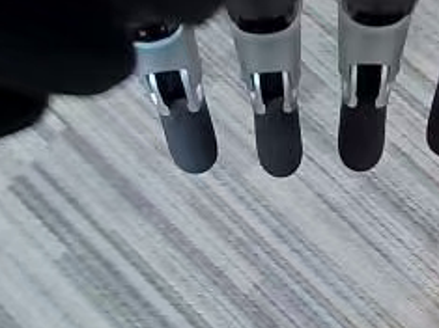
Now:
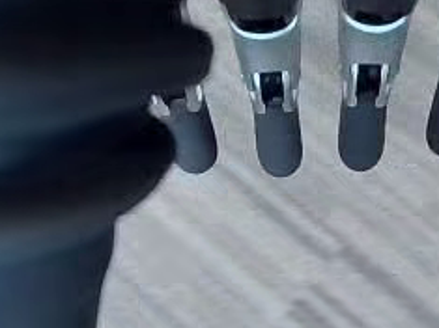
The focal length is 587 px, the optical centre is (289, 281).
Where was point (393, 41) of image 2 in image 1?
on the gripper
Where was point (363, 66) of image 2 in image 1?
on the gripper
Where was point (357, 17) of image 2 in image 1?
on the gripper
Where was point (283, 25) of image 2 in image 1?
on the gripper
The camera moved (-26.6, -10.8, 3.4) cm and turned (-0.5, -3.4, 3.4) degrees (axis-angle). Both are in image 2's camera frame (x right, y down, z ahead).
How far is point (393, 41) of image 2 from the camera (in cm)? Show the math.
Match in image 1: it moves with the camera, so can't triangulate
Depth: about 14.3 cm
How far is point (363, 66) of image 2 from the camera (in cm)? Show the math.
Match in image 1: it moves with the camera, so can't triangulate
Depth: about 15.3 cm
